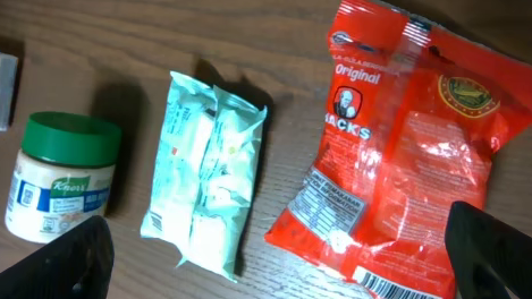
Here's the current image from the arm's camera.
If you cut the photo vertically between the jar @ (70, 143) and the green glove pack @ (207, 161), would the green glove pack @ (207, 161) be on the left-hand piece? no
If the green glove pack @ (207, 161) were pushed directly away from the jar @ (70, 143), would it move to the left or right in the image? right
